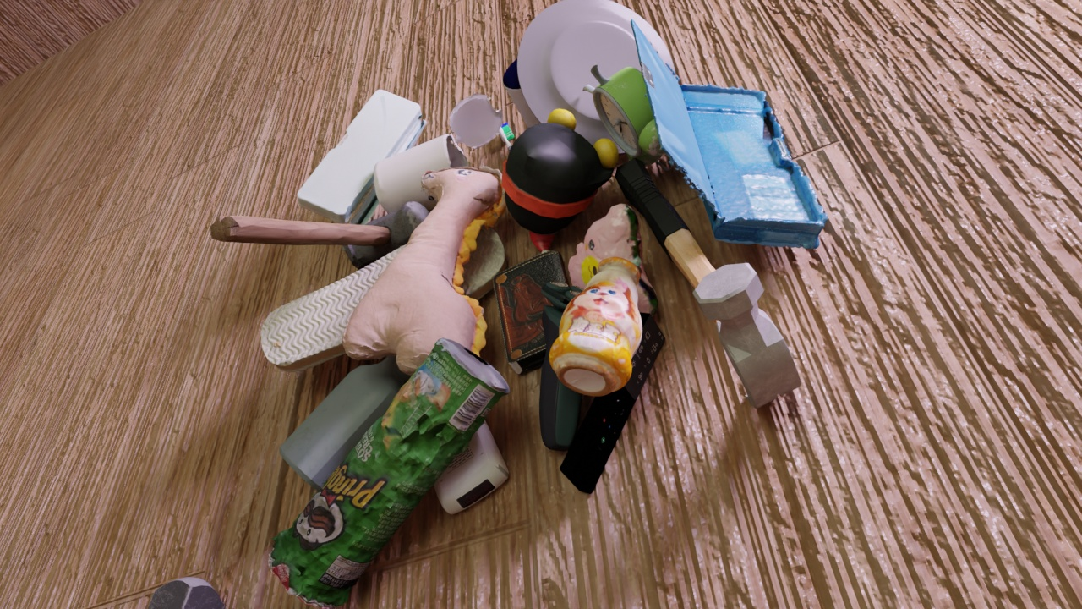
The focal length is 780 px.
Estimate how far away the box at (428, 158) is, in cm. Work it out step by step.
Opposite edges: (380, 203), (501, 113)
Real span parallel to the image plane ≈ 17.8 cm
Apparent span = sqrt((501 - 380)^2 + (203 - 113)^2) = 151 px
Depth = focal length * real span / apparent span = 780 * 17.8 / 151 = 91.9 cm
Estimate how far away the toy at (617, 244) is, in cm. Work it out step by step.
Opposite edges: (618, 203), (651, 312)
Real span parallel to the image plane ≈ 10.0 cm
Apparent span = sqrt((651 - 618)^2 + (312 - 203)^2) = 114 px
Depth = focal length * real span / apparent span = 780 * 10.0 / 114 = 68.4 cm
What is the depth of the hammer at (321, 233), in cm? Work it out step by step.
Opposite edges: (210, 230), (429, 212)
Real span parallel to the image plane ≈ 21.4 cm
Apparent span = sqrt((429 - 210)^2 + (230 - 212)^2) = 220 px
Depth = focal length * real span / apparent span = 780 * 21.4 / 220 = 75.9 cm
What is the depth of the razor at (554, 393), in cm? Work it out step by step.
Opposite edges: (561, 282), (560, 451)
Real span parallel to the image plane ≈ 13.9 cm
Apparent span = sqrt((561 - 560)^2 + (451 - 282)^2) = 169 px
Depth = focal length * real span / apparent span = 780 * 13.9 / 169 = 64.2 cm
